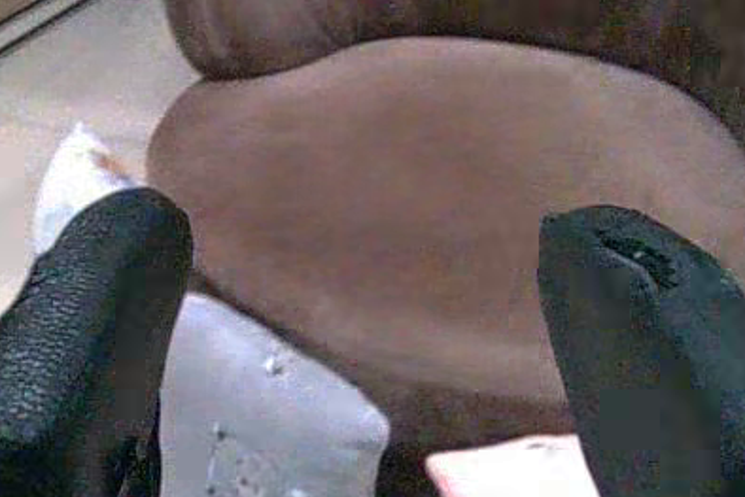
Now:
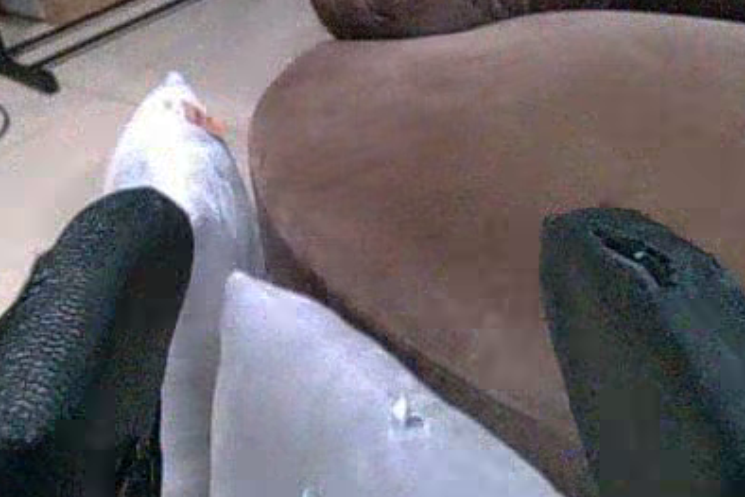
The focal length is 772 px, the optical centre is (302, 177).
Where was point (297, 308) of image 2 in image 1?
[199, 305]
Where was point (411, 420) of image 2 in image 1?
[277, 369]
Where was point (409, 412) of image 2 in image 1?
[276, 364]
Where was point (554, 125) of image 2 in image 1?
[363, 152]
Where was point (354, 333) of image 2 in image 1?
[238, 316]
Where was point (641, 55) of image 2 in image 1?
[429, 84]
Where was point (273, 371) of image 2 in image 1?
[186, 351]
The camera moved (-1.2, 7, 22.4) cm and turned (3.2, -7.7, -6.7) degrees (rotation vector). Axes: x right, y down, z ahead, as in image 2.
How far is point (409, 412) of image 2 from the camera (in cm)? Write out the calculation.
Same point in image 1: (276, 364)
Lens distortion: small
With the camera's turn undone = (276, 364) rotated by (-3.2, 7.7, 6.7) degrees = (356, 413)
Parallax in x = 356 - 409 = -53 px
Pixels from centre = 356 - 302 = 54 px
Depth = (focal length × move right - pixels from centre × move ahead) / parallax = (772 × (-1.2) - 54 × 22.4) / (-53) = (-926.4 - 1209.6) / (-53) = -2136 / (-53) = 40.3 cm
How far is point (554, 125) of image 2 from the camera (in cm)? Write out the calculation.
Same point in image 1: (363, 152)
Lens distortion: small
With the camera's turn undone = (363, 152) rotated by (-3.2, 7.7, 6.7) degrees = (469, 209)
Parallax in x = 469 - 554 = -85 px
Pixels from centre = 469 - 302 = 167 px
Depth = (focal length × move right - pixels from centre × move ahead) / parallax = (772 × (-1.2) - 167 × 22.4) / (-85) = (-926.4 - 3740.8) / (-85) = -4667.2 / (-85) = 54.9 cm
